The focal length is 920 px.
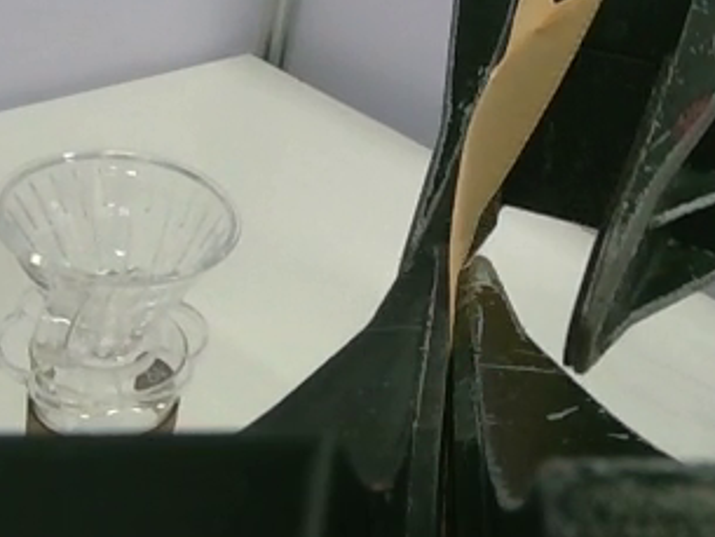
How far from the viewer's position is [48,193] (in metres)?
0.431

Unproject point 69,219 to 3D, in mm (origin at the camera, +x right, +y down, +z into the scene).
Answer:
(-133, -24, 440)

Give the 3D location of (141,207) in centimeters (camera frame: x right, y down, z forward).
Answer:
(-10.4, -3.1, 45.8)

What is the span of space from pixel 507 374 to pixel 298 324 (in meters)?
0.632

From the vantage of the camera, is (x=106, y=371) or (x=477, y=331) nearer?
(x=477, y=331)

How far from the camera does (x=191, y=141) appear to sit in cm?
92.7

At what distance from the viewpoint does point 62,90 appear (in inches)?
37.90

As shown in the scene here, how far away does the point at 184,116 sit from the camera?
3.190 feet

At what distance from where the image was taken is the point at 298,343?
2.308 ft

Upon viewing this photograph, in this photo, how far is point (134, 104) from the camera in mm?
970

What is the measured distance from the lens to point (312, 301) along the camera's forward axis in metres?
0.752

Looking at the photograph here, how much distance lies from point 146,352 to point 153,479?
15.85 inches

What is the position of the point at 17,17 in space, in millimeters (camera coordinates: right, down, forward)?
(-321, -238, 874)

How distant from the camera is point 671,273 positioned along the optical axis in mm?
226

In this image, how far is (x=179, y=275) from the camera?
0.399 metres

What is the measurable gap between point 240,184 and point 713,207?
0.687 meters

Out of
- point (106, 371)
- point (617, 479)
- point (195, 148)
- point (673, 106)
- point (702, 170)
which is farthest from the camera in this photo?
point (195, 148)

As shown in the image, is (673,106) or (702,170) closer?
(673,106)

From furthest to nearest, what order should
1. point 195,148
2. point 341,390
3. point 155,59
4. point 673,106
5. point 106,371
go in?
point 155,59
point 195,148
point 106,371
point 673,106
point 341,390

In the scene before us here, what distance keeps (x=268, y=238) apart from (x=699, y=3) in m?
0.636

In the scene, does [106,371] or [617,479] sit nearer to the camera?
[617,479]

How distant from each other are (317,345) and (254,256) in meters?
0.120

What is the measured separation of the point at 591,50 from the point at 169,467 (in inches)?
8.60
